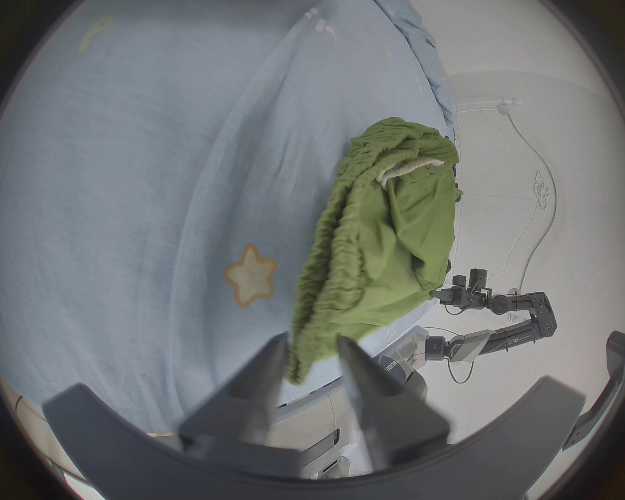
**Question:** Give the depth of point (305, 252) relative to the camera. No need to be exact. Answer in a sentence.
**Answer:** As far as I can tell, point (305, 252) is 13 centimeters from the camera.

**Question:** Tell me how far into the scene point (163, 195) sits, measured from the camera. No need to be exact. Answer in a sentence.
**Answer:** Relative to the camera, point (163, 195) sits at a depth of 6 centimeters.

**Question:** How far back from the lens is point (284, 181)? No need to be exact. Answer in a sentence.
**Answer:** Seen from the camera, point (284, 181) lies at a depth of 11 centimeters.

